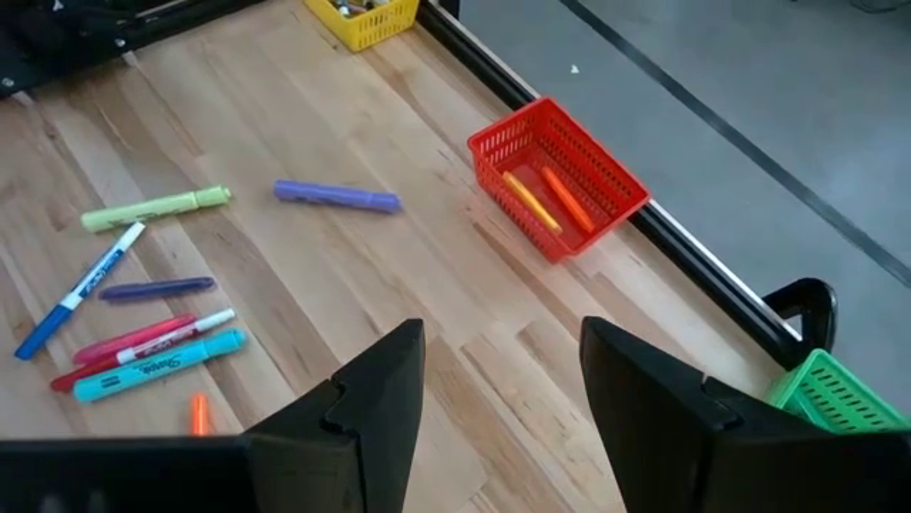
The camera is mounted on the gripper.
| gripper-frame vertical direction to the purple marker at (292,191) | down |
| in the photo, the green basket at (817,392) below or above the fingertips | below |
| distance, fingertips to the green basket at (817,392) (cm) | 43.3 |
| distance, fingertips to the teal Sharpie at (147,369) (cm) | 36.8 |
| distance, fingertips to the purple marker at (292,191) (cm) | 38.9 |
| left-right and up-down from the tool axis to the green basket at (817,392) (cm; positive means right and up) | (30.2, -19.8) |
